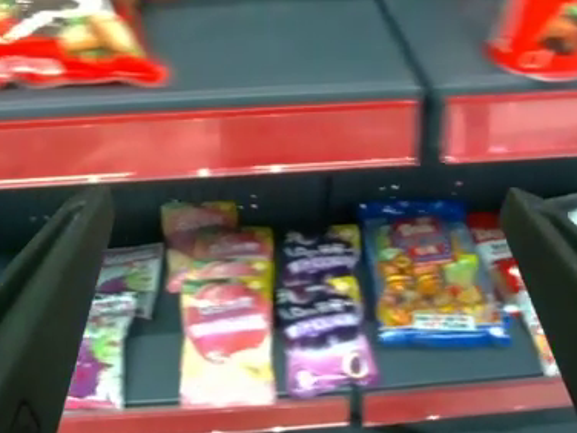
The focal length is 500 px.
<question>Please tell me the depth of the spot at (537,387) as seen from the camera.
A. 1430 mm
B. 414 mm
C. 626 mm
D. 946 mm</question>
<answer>C</answer>
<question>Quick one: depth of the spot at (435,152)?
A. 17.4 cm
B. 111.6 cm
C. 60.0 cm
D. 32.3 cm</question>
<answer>D</answer>
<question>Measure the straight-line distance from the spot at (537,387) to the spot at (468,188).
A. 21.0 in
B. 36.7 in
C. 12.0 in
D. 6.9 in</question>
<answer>C</answer>
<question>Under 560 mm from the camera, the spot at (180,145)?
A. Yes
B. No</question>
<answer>A</answer>
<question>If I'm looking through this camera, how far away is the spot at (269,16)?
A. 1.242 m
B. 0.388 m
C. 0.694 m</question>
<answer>B</answer>
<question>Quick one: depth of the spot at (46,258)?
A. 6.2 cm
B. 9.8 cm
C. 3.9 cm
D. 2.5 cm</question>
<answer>B</answer>
